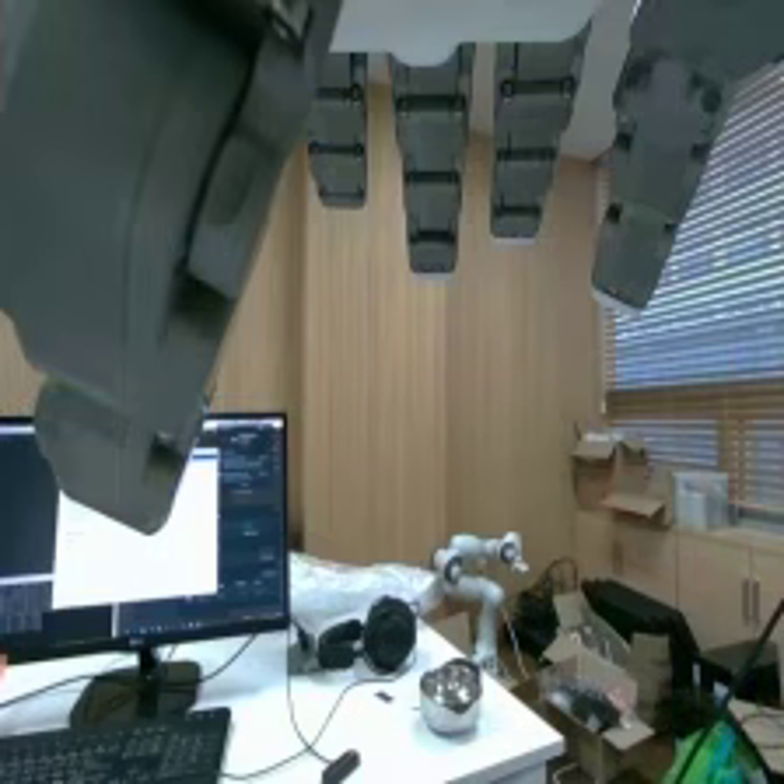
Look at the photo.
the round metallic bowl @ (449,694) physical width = 4.0in
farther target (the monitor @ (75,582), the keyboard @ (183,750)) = the monitor
